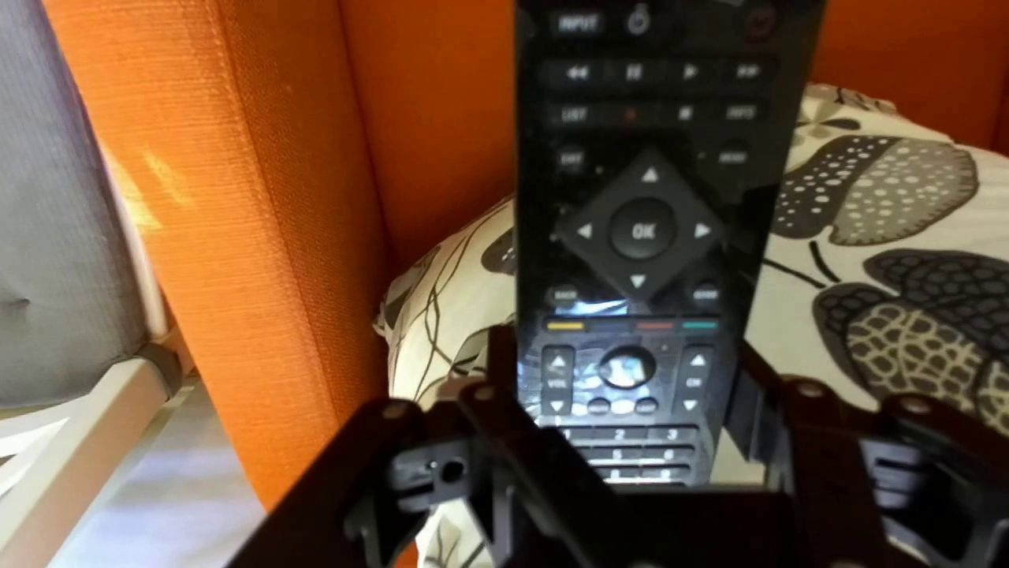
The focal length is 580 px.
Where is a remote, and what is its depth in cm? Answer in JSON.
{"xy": [660, 85], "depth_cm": 10.7}
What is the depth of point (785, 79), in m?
0.106
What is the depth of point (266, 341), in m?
0.358
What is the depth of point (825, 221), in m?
0.319
